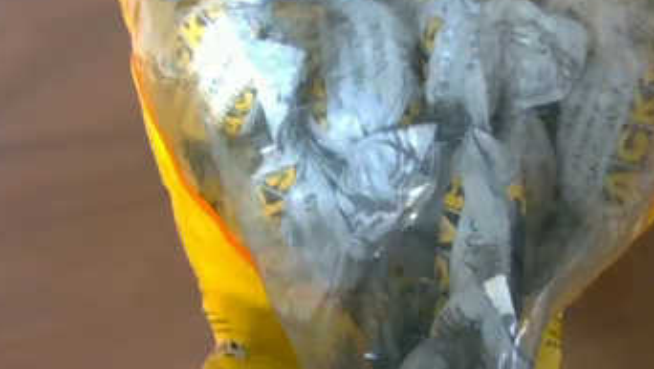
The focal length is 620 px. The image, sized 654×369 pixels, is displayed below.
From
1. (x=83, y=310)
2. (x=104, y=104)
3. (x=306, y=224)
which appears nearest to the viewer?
(x=306, y=224)

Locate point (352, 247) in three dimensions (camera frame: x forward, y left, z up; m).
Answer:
(0.078, -0.004, -0.008)

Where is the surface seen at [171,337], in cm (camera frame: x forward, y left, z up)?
(23.0, 5.3, -5.4)

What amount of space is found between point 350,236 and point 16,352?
8.53 inches

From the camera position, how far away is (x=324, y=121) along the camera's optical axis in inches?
3.32

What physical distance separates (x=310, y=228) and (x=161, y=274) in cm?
17.0

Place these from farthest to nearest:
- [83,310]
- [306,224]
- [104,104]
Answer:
[104,104] > [83,310] > [306,224]

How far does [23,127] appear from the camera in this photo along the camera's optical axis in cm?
28.2

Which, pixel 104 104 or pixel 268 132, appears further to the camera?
pixel 104 104

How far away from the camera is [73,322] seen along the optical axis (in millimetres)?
246

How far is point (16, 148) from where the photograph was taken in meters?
0.281

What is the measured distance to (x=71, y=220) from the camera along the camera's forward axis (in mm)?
260

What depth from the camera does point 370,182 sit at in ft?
0.258

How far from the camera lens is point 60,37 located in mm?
291

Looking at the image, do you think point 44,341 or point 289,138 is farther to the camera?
point 44,341

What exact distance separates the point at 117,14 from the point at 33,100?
5.2 centimetres

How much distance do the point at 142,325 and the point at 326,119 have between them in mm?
175

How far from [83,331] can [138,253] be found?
0.034 meters

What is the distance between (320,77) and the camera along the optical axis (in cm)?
8.8

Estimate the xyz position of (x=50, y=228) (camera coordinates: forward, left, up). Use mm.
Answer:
(262, 107, -17)

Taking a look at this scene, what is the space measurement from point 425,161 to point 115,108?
0.217m

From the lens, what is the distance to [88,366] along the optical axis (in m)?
0.239
